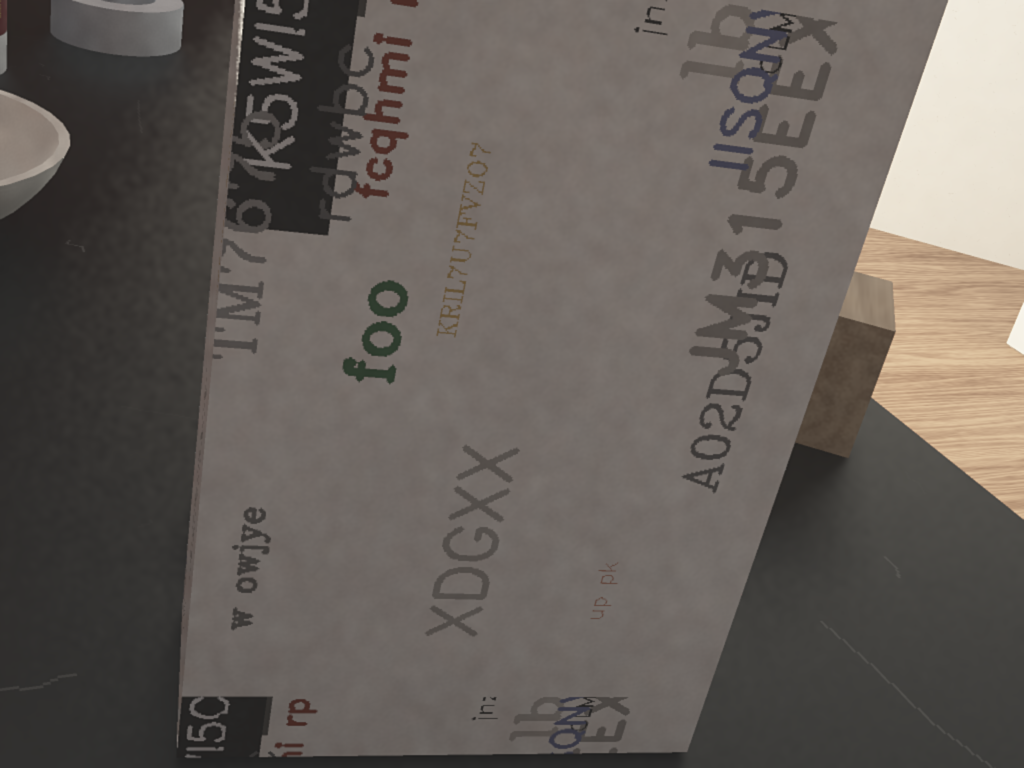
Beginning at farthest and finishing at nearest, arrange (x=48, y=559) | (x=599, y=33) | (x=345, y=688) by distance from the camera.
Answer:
(x=48, y=559), (x=345, y=688), (x=599, y=33)

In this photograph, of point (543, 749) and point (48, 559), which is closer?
point (543, 749)

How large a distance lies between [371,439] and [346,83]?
0.05 metres

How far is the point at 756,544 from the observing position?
19.7cm

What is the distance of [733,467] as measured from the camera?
189mm

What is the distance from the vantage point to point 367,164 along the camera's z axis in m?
0.15

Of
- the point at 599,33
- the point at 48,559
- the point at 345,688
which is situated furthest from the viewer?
the point at 48,559

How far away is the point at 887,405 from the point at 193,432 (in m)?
1.85

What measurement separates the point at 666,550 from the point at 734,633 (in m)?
0.07

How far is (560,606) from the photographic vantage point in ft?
0.64

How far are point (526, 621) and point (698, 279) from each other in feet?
0.20

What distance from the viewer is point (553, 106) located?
0.15 meters

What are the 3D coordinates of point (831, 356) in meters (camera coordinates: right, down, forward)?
(0.083, -0.007, 0.320)

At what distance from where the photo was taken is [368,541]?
182 millimetres

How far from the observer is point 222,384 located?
164 mm

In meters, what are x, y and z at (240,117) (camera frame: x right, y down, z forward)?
(-0.032, -0.032, 0.147)

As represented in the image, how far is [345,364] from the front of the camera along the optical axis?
166mm

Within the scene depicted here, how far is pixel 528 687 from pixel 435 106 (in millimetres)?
99

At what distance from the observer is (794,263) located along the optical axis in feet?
0.57

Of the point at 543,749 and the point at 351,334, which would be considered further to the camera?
the point at 543,749

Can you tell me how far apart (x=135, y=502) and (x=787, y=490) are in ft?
0.52

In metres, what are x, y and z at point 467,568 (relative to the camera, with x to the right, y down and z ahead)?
(-0.007, 0.028, 0.188)

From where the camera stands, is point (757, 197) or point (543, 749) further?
point (543, 749)
